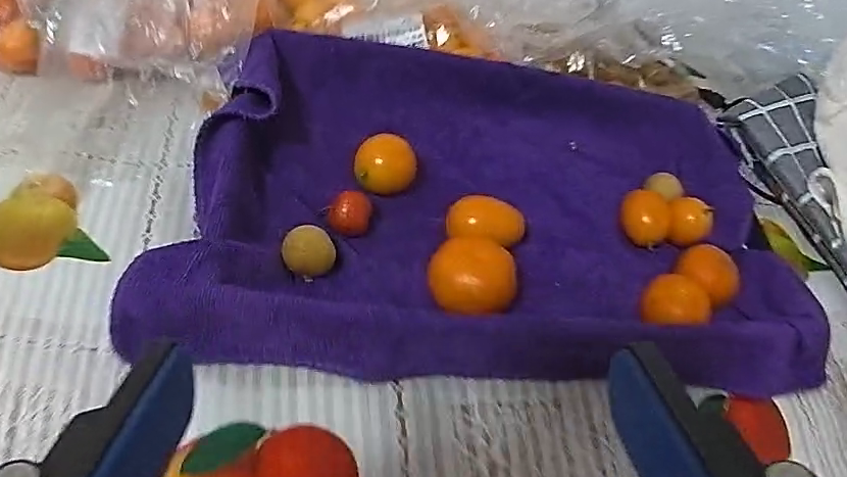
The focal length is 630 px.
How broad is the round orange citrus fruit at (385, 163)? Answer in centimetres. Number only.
3.5

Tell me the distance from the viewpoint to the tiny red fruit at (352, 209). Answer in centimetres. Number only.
32.0

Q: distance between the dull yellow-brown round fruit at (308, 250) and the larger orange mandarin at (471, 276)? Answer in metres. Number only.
0.078

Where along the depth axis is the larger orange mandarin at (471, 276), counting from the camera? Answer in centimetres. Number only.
28.8

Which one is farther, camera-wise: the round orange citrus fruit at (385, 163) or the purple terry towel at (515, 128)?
purple terry towel

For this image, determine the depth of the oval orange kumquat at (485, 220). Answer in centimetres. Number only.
32.4

